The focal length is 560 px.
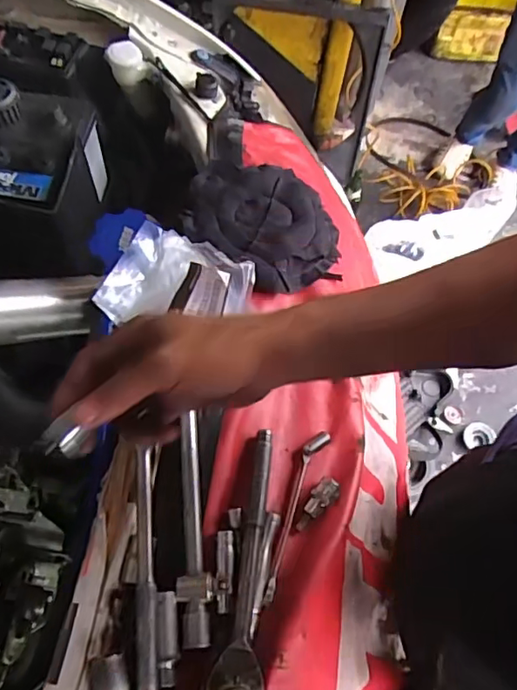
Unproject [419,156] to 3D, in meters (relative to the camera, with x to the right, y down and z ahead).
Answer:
(0.646, -0.754, 2.239)

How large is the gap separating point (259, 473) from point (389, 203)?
1.745 meters

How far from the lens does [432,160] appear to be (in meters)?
2.214

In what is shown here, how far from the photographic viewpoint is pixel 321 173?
75.2 cm

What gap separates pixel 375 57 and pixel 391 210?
523mm

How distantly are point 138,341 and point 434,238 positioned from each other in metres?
1.616

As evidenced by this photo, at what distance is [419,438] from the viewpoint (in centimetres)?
165.4

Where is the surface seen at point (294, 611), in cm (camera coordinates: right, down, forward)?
(3.0, 21.8, 46.4)

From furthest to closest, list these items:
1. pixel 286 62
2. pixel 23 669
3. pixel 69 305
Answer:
pixel 286 62, pixel 23 669, pixel 69 305

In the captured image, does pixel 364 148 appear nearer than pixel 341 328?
No

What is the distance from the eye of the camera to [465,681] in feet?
1.331

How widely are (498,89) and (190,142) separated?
4.944ft

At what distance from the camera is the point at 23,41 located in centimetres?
71.8

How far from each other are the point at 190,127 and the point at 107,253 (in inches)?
10.18

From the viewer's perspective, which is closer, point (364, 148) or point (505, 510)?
point (505, 510)

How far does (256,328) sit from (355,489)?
0.856 ft

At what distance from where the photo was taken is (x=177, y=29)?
742 mm

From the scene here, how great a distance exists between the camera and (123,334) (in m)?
0.371

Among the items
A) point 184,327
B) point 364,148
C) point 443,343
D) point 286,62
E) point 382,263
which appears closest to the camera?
point 184,327

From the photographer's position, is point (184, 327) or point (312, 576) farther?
point (312, 576)

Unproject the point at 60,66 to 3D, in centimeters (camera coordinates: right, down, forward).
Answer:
(-25.1, -35.2, 70.3)

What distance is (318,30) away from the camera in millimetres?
1809

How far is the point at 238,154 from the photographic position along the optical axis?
2.204 feet
